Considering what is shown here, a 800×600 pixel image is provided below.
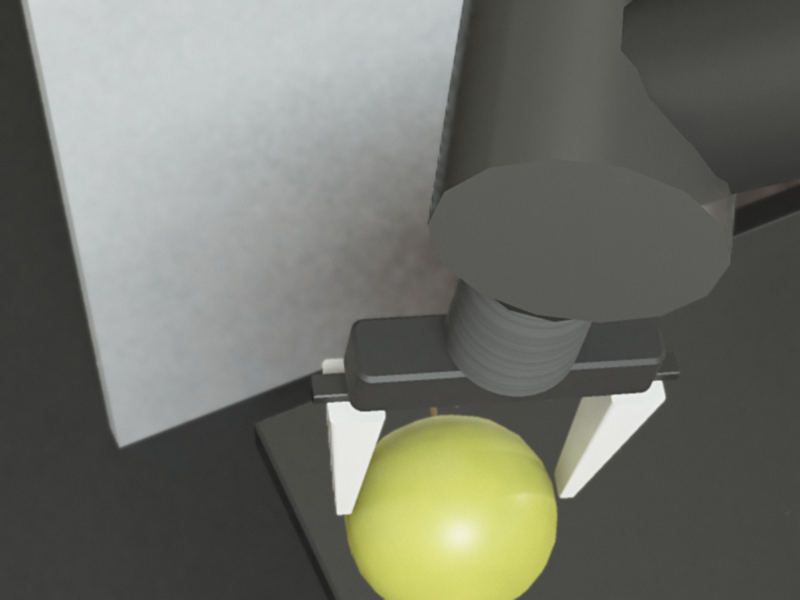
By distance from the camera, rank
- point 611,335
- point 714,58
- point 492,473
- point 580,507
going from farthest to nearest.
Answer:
1. point 580,507
2. point 492,473
3. point 611,335
4. point 714,58

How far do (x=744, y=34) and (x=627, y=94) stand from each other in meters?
0.037

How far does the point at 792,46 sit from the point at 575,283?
0.347ft

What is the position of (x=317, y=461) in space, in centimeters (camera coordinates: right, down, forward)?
(-4.2, 8.2, 128.4)

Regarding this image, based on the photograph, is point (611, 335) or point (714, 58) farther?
point (611, 335)

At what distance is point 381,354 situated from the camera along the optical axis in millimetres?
865

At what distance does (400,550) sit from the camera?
3.144 ft

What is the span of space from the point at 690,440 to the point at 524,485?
1.117ft

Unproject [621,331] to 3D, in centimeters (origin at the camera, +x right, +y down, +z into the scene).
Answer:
(7.8, 1.1, 88.3)

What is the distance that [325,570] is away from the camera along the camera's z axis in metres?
1.255

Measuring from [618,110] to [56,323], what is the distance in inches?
53.73

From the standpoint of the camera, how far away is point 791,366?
4.308 feet

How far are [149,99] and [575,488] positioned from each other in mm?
687

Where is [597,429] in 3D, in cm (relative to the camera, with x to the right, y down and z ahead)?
(7.3, 4.8, 92.8)

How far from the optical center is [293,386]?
1.990 m

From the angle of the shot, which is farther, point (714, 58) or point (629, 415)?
point (629, 415)

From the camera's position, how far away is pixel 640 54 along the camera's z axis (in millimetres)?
704

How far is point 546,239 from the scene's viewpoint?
725mm

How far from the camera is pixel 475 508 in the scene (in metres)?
0.953

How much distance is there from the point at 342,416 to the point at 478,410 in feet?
1.368

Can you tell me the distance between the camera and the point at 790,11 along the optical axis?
68.0 centimetres

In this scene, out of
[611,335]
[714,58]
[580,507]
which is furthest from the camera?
[580,507]
